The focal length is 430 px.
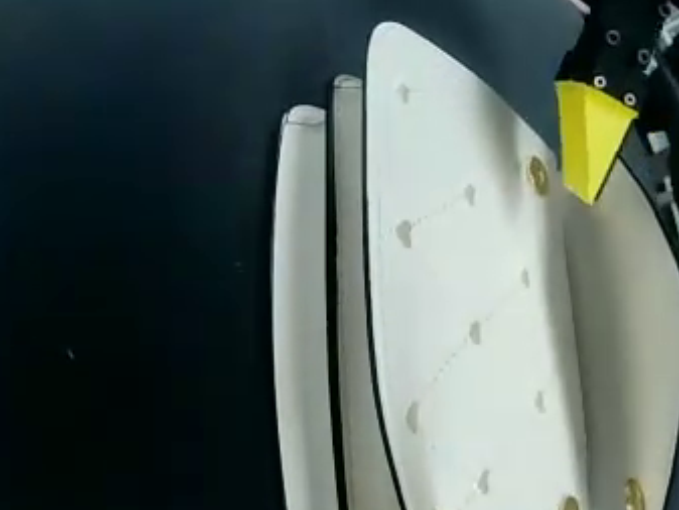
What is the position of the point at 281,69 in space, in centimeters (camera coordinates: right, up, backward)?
(-3.1, 9.0, -19.1)

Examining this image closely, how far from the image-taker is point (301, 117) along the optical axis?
0.185 meters

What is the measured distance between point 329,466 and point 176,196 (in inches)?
4.35

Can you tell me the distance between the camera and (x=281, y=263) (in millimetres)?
158

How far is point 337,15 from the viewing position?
225 millimetres

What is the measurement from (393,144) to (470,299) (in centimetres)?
5.4

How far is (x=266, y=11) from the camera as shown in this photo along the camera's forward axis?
202 mm

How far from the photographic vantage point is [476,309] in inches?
5.08

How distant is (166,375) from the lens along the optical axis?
126 millimetres

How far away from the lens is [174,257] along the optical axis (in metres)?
0.141

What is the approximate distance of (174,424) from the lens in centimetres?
12.1

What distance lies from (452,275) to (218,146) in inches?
4.08

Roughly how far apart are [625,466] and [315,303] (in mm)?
150

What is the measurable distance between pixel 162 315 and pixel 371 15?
213 millimetres

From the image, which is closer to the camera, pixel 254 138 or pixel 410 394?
pixel 410 394

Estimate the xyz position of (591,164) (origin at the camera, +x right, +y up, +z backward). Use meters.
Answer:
(0.079, 0.034, -0.120)

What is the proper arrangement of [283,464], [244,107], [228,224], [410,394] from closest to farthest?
[410,394]
[283,464]
[228,224]
[244,107]

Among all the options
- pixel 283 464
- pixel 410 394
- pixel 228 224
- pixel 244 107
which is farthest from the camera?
pixel 244 107

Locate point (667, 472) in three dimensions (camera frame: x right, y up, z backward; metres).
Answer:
(0.132, -0.082, -0.117)

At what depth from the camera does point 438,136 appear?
142 mm

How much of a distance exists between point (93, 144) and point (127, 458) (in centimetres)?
11.2

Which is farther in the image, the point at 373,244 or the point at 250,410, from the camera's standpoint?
the point at 250,410
